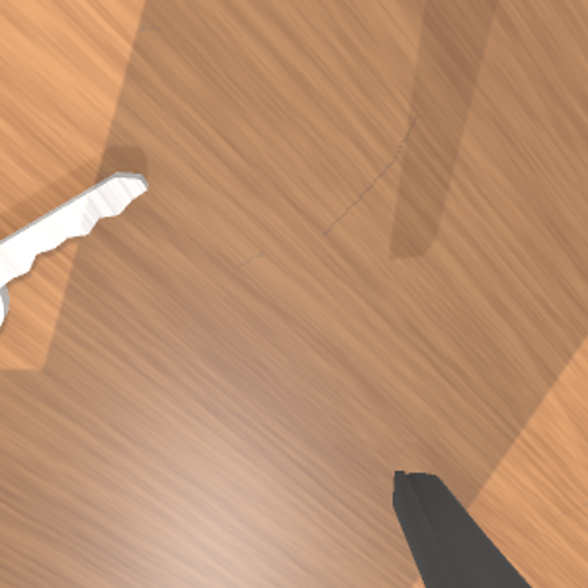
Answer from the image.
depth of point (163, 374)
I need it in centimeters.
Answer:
11.9 centimeters from the camera.
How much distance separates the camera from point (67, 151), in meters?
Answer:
Looks like 0.097 meters.
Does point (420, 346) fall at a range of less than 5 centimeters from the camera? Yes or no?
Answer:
no
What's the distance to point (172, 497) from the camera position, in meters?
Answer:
Somewhere near 0.135 meters.
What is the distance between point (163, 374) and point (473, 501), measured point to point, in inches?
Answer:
Around 2.9 inches.
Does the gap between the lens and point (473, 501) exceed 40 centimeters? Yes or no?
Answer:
no
